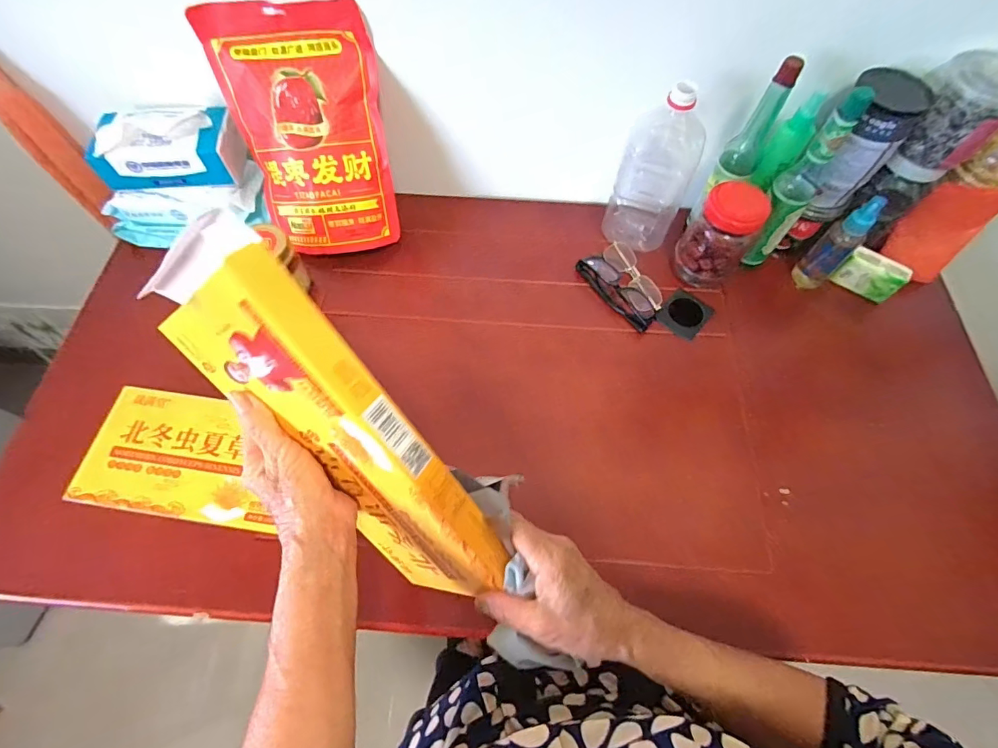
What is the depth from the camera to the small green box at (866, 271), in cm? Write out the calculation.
Edges: (830, 281), (912, 272)
Physical size across the line of sight: about 11.0 cm
Size in pixels = sqrt((912 - 830)^2 + (281 - 272)^2) = 82 px
Focal length: about 460 px
Distance from the camera = focal length * physical size / size in pixels = 460 * 11.0 / 82 = 61.7 cm
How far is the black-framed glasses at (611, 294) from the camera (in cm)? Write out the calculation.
Edges: (580, 259), (651, 323)
Physical size across the line of sight: about 13.1 cm
Size in pixels = sqrt((651 - 580)^2 + (323 - 259)^2) = 96 px
Distance from the camera = focal length * physical size / size in pixels = 460 * 13.1 / 96 = 62.8 cm
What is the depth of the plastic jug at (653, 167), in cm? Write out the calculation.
Edges: (691, 84), (623, 245)
Physical size across the line of sight: about 22.5 cm
Size in pixels = sqrt((691 - 623)^2 + (245 - 84)^2) = 175 px
Distance from the camera = focal length * physical size / size in pixels = 460 * 22.5 / 175 = 59.1 cm
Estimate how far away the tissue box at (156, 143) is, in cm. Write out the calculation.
Edges: (85, 154), (247, 148)
Physical size across the line of sight: about 21.0 cm
Size in pixels = sqrt((247 - 85)^2 + (154 - 148)^2) = 162 px
Distance from the camera = focal length * physical size / size in pixels = 460 * 21.0 / 162 = 59.6 cm
